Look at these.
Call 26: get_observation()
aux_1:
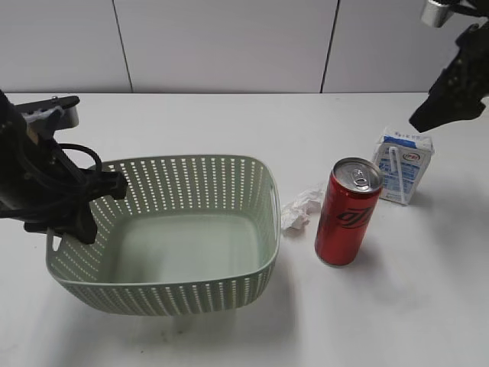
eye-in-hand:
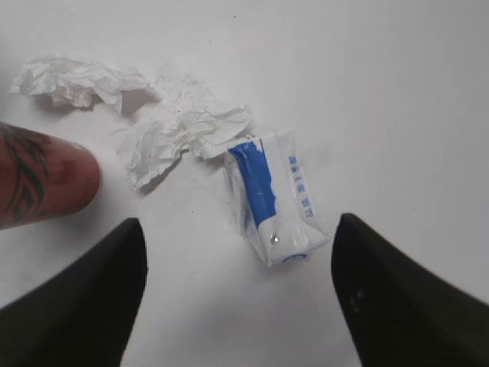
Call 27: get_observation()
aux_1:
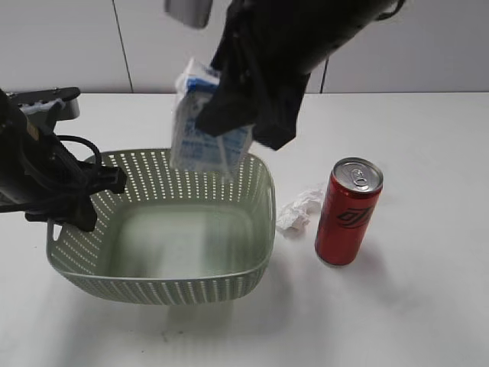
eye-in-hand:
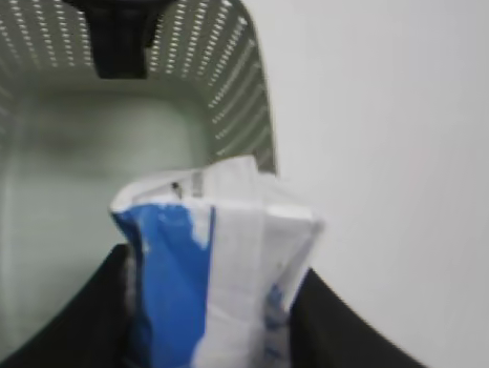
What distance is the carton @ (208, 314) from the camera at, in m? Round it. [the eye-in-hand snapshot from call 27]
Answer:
Roughly 0.09 m
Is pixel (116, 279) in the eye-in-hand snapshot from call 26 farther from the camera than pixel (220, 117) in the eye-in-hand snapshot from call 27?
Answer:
No
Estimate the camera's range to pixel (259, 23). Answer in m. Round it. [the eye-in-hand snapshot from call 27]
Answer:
Roughly 0.45 m
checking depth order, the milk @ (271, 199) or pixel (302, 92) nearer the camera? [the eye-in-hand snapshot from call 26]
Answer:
The milk @ (271, 199)
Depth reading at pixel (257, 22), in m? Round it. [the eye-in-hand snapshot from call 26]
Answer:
Roughly 0.30 m
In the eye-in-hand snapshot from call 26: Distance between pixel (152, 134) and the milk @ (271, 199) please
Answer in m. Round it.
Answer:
Roughly 0.12 m
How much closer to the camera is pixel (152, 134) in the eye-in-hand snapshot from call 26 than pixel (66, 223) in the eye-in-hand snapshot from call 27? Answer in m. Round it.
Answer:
0.09 m
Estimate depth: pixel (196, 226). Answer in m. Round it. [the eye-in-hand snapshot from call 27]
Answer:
Roughly 0.09 m
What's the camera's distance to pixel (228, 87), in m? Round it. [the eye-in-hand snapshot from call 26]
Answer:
Roughly 0.29 m
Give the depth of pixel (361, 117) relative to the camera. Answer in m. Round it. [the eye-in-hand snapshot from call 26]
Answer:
Roughly 0.30 m
